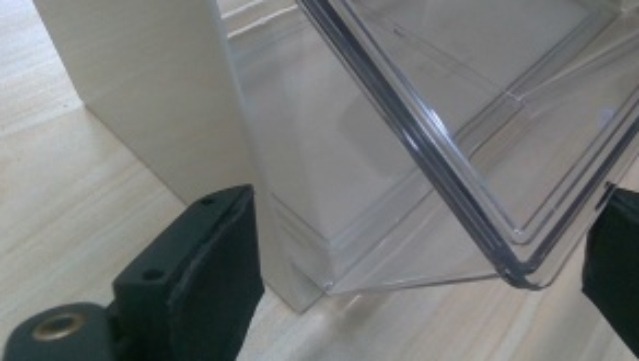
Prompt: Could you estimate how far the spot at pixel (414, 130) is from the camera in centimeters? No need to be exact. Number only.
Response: 7

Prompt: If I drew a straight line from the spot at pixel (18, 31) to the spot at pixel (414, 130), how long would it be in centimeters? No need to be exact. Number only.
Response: 22

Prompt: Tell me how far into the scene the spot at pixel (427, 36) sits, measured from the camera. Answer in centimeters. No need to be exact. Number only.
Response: 25

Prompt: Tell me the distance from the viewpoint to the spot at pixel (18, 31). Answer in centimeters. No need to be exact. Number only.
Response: 23

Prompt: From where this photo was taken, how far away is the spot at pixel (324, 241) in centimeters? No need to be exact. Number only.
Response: 16

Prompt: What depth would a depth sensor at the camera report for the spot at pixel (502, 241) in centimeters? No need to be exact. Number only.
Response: 7

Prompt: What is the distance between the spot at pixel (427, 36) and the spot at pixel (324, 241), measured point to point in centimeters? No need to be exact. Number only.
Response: 14

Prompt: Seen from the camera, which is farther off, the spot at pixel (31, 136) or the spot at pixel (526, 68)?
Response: spot at pixel (526, 68)

